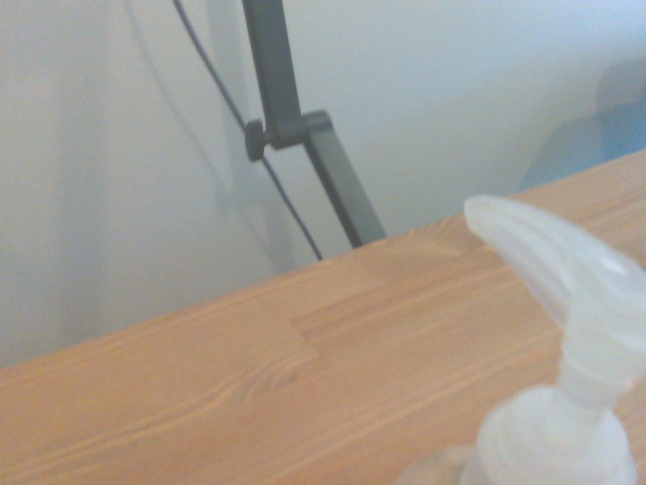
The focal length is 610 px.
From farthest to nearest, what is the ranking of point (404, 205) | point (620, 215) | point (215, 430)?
point (404, 205) → point (620, 215) → point (215, 430)

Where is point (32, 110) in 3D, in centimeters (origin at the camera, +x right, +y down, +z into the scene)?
(-26.1, -12.7, 56.1)

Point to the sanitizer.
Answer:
(565,385)

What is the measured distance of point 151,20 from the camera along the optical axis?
57.3cm

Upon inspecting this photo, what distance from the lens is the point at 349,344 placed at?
349mm

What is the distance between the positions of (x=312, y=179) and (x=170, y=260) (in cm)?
19.9

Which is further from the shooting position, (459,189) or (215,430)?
(459,189)

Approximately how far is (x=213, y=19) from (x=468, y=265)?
36.6 centimetres

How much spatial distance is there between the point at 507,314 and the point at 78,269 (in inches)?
19.15

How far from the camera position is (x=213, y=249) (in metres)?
0.75

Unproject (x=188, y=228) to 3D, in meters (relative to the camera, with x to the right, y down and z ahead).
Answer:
(-0.155, -0.025, 0.718)

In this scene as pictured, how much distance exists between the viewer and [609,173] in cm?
52.6

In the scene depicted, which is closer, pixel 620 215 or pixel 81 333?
pixel 620 215

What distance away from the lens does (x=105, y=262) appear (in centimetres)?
68.8

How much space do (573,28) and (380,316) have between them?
27.69 inches

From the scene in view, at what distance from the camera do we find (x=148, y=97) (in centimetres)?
61.0

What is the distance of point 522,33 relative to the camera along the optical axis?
83.3 cm

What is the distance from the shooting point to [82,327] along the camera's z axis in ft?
2.37
